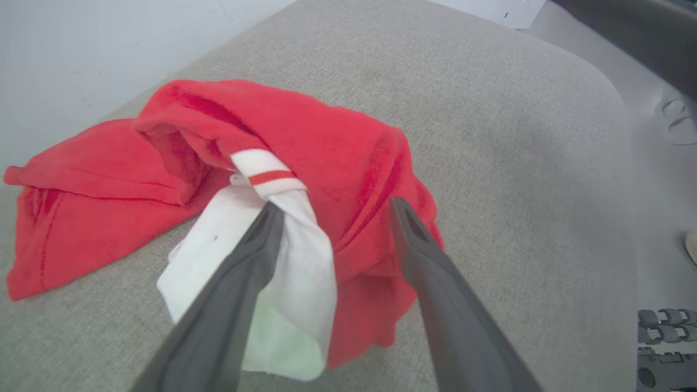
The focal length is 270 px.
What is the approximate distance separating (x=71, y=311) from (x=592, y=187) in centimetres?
42.5

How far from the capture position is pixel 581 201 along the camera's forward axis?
24.5cm

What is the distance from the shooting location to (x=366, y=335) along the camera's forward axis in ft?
0.482

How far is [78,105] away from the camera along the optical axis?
0.346m

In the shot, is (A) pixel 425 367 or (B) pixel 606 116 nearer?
(A) pixel 425 367

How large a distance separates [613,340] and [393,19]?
0.455 meters

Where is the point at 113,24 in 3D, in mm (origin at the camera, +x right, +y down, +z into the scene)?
(-304, -216, 332)

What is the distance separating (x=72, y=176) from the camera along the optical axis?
0.585 ft

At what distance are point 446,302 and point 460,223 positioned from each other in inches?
6.21

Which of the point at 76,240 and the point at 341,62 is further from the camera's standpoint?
the point at 341,62

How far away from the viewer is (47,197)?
0.174 m

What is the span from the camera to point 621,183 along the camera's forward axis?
0.265 meters

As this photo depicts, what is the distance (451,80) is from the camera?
1.044ft

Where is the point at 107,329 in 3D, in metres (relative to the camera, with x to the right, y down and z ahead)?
(-0.132, 0.078, 0.141)

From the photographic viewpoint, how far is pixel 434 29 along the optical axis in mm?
400

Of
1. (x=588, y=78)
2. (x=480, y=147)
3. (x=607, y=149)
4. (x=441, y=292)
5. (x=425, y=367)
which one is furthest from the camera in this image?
(x=588, y=78)

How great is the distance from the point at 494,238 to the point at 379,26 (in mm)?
337
